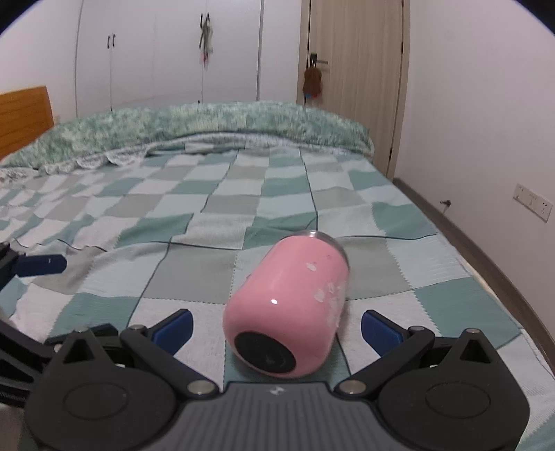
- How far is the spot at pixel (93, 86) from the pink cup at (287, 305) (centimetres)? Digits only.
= 265.4
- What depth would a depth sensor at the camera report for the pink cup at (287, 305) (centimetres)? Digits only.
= 16.1
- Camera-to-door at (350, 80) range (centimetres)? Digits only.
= 170.1
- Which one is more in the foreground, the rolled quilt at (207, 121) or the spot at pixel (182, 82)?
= rolled quilt at (207, 121)
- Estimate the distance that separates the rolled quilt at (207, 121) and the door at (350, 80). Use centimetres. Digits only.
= 152.3
